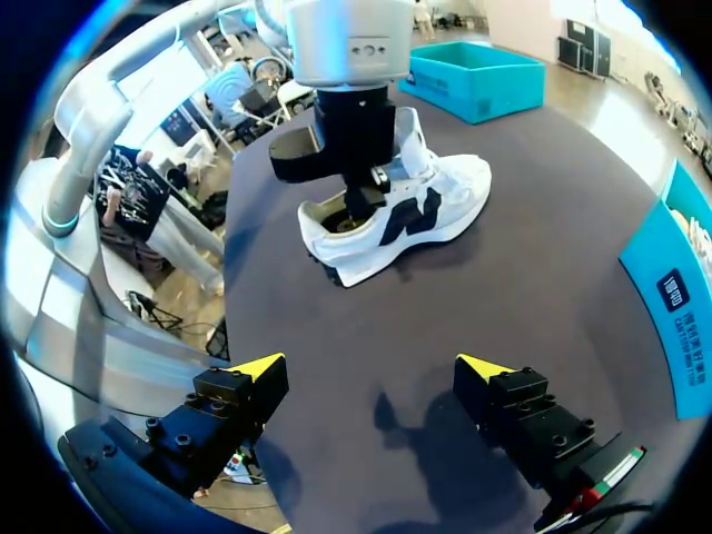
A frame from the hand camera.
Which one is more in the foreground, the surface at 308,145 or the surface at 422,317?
surface at 308,145

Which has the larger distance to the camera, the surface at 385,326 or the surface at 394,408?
surface at 385,326

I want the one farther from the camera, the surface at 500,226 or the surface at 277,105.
surface at 277,105

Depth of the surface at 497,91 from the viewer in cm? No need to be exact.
35

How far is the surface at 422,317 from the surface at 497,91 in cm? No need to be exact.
52

